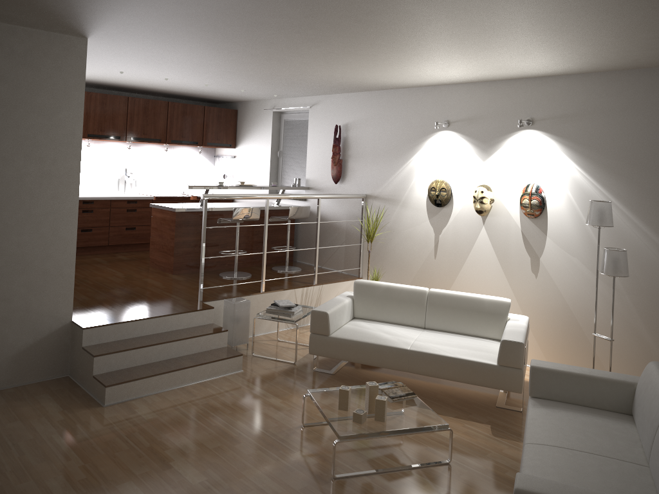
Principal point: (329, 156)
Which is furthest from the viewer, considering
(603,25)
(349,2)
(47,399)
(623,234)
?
(623,234)

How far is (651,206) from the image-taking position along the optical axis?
4.71m

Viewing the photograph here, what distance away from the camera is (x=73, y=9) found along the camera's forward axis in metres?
3.78

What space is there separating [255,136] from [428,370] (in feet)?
17.0

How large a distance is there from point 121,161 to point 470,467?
676cm

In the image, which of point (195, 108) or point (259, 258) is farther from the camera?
point (195, 108)

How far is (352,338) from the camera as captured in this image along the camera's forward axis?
15.8ft

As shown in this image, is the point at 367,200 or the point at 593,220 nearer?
the point at 593,220

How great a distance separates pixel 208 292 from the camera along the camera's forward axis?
19.3 feet

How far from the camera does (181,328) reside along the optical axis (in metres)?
5.09

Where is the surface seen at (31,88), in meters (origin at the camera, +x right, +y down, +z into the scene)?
(-2.34, -0.54, 4.42)

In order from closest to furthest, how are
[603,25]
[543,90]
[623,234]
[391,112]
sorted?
[603,25]
[623,234]
[543,90]
[391,112]

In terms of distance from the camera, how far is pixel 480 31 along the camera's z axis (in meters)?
3.83

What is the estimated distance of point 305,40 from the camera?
4.35 meters

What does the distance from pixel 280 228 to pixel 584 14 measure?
5.30 m

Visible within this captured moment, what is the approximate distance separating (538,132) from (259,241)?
3877mm

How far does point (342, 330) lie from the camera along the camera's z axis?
4979 mm

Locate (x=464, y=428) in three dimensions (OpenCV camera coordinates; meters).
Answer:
(0.97, 1.95, 4.05)

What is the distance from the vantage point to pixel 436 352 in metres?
4.53

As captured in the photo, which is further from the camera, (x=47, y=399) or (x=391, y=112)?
(x=391, y=112)

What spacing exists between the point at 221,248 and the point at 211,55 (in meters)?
2.86

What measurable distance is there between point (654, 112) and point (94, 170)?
718 cm

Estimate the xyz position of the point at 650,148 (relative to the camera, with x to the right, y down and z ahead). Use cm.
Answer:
(270, -7, 474)
